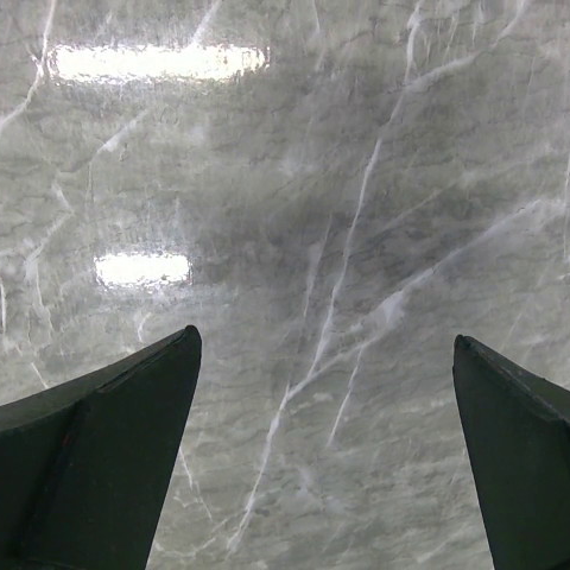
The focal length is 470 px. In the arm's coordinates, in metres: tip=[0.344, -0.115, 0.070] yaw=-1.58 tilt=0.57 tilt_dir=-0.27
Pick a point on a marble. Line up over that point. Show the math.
Marble: at (381, 183)
Going straight down, the gripper lands at: (309, 283)
Error right in the image ≈ 0.031 m
Error up in the image ≈ 0.044 m
Image right, in the arm's axes = (cos(yaw), sin(yaw)) = (cos(-1.58), sin(-1.58)) = (-0.009, -1.000)
Image up, in the arm's axes = (-sin(yaw), cos(yaw)) = (1.000, -0.009)
Move = error right · image right + error up · image up = 0.031 · (-0.009, -1.000) + 0.044 · (1.000, -0.009) = (0.044, -0.031) m
Goal = tip + move = (0.344, -0.115) + (0.044, -0.031) = (0.388, -0.146) m
Distance to move = √(0.044² + (-0.031)²) = 0.054 m
Lined up to begin with (within 0.02 m)? 0.054 ≥ 0.02, so no
